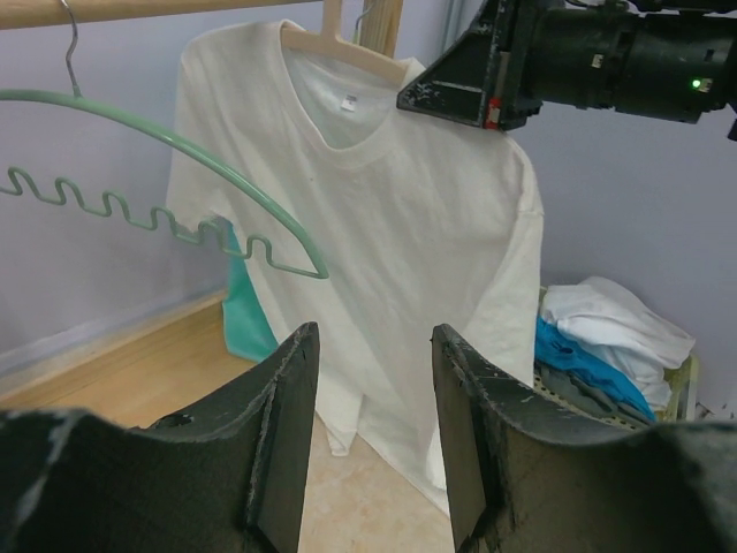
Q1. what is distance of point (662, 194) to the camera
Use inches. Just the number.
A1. 28.2

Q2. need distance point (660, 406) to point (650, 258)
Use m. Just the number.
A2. 0.251

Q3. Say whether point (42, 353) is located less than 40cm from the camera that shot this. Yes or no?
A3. No.

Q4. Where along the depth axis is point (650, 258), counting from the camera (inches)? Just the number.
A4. 30.3

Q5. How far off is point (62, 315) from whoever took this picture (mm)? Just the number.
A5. 758

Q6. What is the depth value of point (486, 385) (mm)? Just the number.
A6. 94

